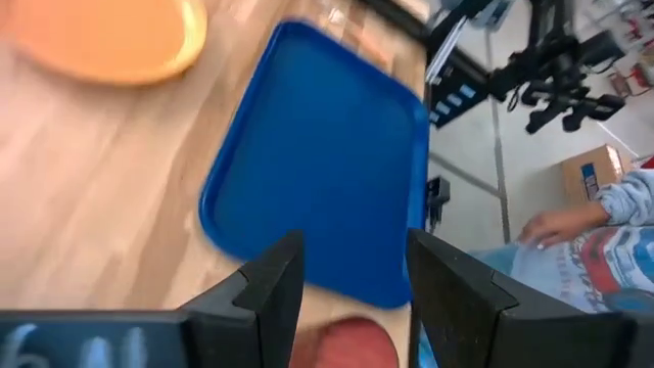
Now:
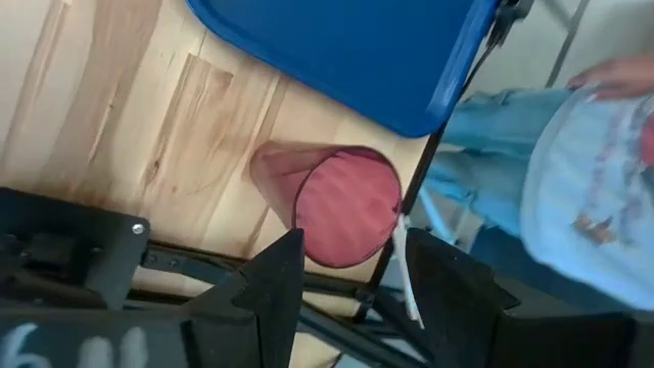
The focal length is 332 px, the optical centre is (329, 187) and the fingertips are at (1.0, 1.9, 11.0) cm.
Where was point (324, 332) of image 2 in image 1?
out of view
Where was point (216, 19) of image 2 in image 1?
[223, 238]
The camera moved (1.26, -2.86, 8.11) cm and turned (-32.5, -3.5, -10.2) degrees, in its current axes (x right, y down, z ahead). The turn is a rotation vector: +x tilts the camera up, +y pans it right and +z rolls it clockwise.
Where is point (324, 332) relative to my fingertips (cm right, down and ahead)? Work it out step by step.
Match in image 1: out of view, so can't triangulate
Depth by eye ≈ 31.8 cm
Right of the camera = (x - centre x) · depth / focal length = (324 - 329) · 31.8 / 332 = -0.5 cm
Down from the camera = (y - centre y) · depth / focal length = (332 - 187) · 31.8 / 332 = 13.9 cm
Offset = (right, down, depth) - fingertips = (-0.5, 13.9, 31.8) - (1.0, 1.9, 11.0) = (-1.5, 12.0, 20.8) cm
Is that point where the fingertips would close? no
